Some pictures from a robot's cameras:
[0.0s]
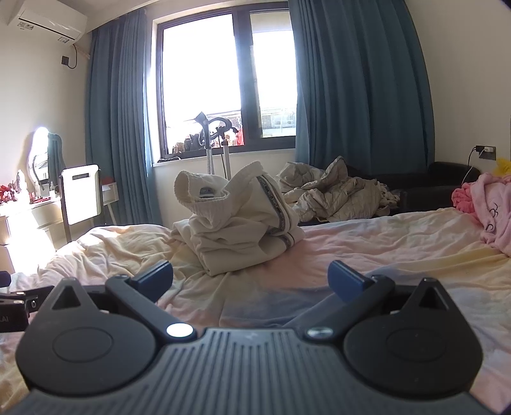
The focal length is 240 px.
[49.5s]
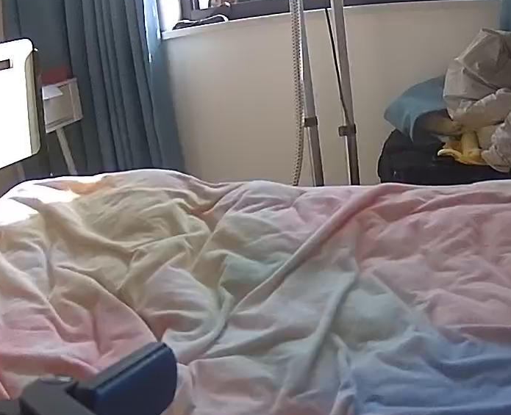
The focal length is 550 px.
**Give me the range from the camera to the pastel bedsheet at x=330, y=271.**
It's about 0.48 m away.

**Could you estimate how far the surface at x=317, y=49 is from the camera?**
The surface at x=317, y=49 sits about 1.71 m away.

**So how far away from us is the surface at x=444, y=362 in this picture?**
That's 0.34 m.

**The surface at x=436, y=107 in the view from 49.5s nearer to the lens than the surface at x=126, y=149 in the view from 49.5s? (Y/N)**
Y

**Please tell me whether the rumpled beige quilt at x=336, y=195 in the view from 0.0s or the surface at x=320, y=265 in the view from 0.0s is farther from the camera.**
My answer is the rumpled beige quilt at x=336, y=195 in the view from 0.0s.

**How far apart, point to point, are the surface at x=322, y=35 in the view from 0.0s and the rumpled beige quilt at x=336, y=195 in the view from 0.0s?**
Close to 1.27 m.

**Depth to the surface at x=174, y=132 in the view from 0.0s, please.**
The surface at x=174, y=132 in the view from 0.0s sits about 2.02 m away.

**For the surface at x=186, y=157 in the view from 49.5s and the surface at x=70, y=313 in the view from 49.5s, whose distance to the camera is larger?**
It's the surface at x=186, y=157 in the view from 49.5s.

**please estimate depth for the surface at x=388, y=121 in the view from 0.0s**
About 1.56 m from the camera.

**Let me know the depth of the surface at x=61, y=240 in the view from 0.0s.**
The depth is 1.17 m.

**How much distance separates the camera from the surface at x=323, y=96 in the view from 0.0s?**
That's 1.56 m.

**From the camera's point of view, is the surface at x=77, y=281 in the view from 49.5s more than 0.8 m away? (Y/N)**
N

